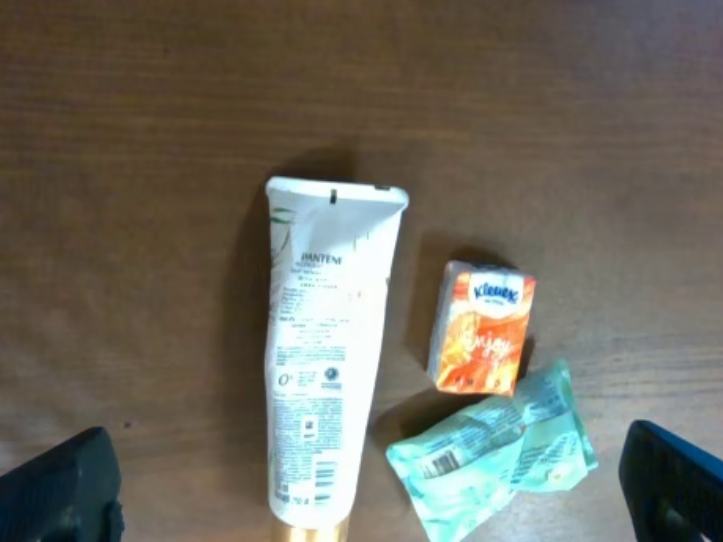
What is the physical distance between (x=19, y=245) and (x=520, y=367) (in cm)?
30.0

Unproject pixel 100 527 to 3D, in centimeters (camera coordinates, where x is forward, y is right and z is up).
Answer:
(9.0, -4.6, -4.5)

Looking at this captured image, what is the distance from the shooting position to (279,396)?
269mm

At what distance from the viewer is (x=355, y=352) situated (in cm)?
27.7

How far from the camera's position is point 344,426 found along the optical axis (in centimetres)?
28.0

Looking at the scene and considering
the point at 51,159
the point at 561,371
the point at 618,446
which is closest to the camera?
the point at 51,159

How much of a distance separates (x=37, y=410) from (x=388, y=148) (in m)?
0.241

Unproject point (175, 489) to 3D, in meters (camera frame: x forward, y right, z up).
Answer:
(0.308, -0.112, -0.131)

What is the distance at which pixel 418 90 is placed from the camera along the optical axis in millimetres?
284

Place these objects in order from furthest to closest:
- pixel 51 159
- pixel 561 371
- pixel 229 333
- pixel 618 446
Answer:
pixel 618 446, pixel 561 371, pixel 229 333, pixel 51 159

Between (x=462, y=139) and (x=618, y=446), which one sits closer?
(x=462, y=139)

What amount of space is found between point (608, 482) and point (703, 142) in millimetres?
252

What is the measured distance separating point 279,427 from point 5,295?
15.7 cm

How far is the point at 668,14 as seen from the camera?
30.3 centimetres

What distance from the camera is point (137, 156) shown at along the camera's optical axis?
26.3 centimetres

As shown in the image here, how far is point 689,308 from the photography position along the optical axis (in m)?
0.356

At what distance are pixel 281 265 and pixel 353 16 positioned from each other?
13.6 cm

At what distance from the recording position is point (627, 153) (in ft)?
1.045

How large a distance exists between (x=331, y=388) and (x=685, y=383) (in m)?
0.275

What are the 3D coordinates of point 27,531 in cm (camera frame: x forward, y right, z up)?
(7.2, -4.7, -3.7)

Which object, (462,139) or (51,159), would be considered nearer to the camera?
(51,159)

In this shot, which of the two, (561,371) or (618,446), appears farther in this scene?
(618,446)

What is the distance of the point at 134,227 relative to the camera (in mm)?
270
